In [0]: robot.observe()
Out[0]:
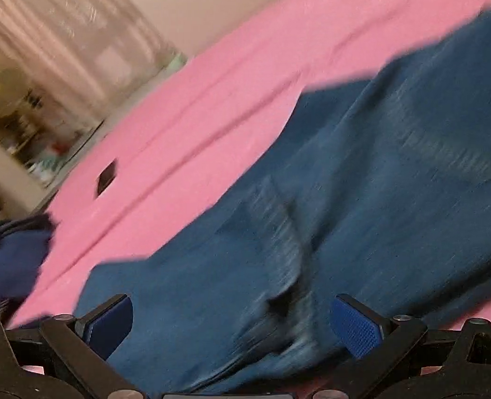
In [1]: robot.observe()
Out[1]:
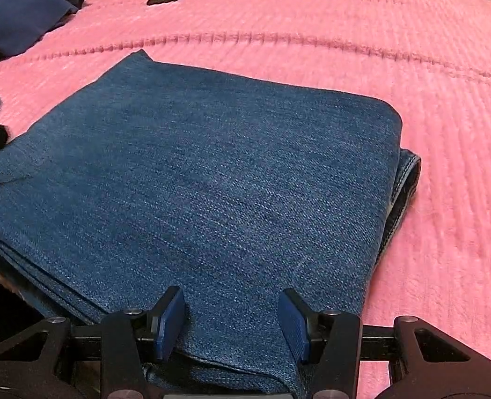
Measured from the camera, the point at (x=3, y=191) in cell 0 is 73.2 in away.
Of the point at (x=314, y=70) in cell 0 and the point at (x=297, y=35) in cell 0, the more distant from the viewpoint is the point at (x=297, y=35) in cell 0.
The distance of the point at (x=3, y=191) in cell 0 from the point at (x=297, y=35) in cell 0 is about 81.5 in.
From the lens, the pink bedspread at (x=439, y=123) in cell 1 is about 11.1 in away.
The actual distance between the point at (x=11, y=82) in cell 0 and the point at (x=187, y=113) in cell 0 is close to 69.3 in.
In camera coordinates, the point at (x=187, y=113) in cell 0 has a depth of 28.9 in.
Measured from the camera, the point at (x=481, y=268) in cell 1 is 7.2 in away.
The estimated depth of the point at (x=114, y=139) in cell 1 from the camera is 8.2 in.
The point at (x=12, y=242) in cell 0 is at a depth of 29.7 in.
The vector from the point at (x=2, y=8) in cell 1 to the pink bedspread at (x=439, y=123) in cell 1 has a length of 30.4 in.
